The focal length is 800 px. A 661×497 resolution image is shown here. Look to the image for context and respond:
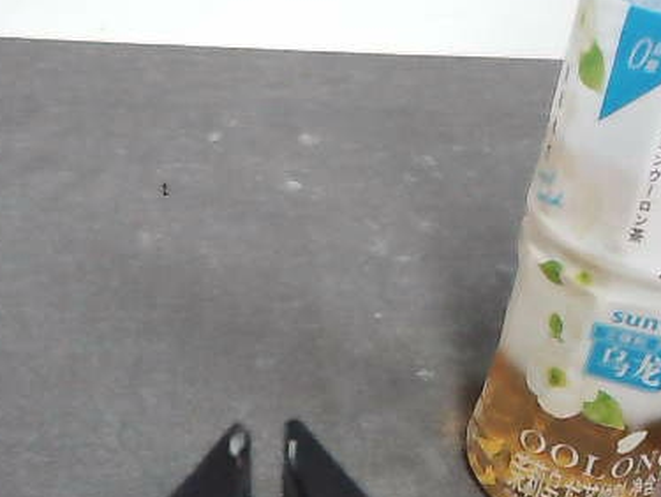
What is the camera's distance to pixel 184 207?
45.4 centimetres

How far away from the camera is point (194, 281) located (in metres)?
0.390

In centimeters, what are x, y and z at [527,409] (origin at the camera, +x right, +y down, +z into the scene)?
(6.3, 5.2, 26.1)

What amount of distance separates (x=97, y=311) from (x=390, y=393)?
13.8cm

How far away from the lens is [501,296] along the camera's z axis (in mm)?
403

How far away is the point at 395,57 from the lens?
2.396 ft

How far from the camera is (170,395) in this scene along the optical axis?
318 millimetres

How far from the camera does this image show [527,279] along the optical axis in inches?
9.71

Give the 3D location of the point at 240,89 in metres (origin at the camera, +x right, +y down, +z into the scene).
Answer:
(-0.071, -0.126, 0.630)

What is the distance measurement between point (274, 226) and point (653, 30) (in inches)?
10.82

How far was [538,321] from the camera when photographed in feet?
0.805

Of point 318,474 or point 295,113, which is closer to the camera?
point 318,474

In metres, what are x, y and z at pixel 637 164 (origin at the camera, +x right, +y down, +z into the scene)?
(0.076, -0.021, 0.207)

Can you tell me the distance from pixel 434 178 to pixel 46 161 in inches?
9.61

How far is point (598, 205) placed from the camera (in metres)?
0.217

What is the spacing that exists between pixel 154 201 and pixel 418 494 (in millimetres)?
242

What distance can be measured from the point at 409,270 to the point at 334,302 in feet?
0.173

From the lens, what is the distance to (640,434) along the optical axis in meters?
0.251

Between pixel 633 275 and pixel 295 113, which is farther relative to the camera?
pixel 295 113

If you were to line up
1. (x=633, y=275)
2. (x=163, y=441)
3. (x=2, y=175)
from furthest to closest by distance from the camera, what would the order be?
(x=2, y=175) > (x=163, y=441) > (x=633, y=275)

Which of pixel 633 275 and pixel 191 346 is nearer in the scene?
pixel 633 275

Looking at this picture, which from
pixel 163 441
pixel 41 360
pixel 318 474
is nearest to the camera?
pixel 318 474

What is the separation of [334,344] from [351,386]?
0.095ft
